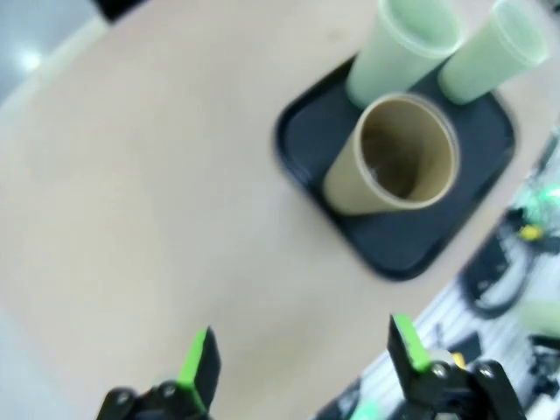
The camera is separated from pixel <206, 227> by 36.1 centimetres.
Between pixel <256, 48> and pixel <381, 402>, the one closer to the camera is pixel <256, 48>.
The actual distance between pixel <381, 402> and pixel <206, 227> is close to 45.2 centimetres.
Relative to the camera, pixel <439, 231> sits at a depth of 38.2 centimetres.
Of the pair pixel <452, 380> and pixel <143, 213>, the one farther out is pixel <143, 213>.
